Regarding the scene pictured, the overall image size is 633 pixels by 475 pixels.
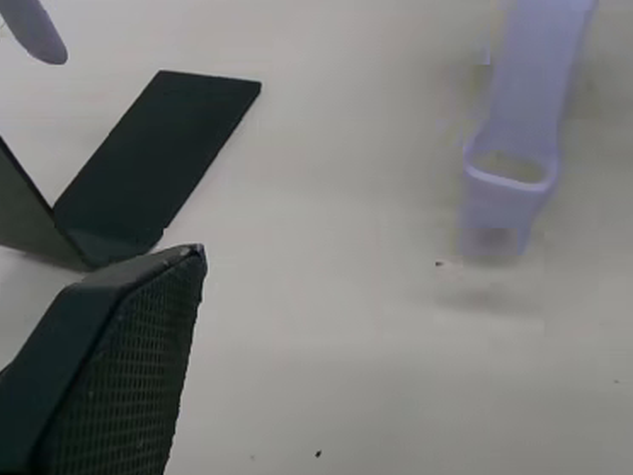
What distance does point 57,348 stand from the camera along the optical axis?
6.8 centimetres

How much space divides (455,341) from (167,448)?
0.437 feet

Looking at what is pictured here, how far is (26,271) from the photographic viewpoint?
0.868 ft

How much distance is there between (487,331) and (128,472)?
0.152 meters

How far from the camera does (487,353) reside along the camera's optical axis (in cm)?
20.2

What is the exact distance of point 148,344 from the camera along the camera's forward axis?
81 millimetres

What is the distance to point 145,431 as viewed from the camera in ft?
0.262

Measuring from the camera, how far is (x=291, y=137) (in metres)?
0.282

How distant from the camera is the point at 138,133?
299mm

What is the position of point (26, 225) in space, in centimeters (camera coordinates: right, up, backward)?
(-9.5, 0.4, -22.5)

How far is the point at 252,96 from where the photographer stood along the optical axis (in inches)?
11.86

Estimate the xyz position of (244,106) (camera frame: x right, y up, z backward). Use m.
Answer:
(-0.033, 0.059, -0.298)

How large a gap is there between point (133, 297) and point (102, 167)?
0.741 feet

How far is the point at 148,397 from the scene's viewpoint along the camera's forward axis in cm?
8.1

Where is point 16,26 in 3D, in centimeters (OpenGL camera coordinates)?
(-9.3, 6.5, -20.8)

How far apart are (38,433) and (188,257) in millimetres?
41

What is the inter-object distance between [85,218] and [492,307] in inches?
6.37
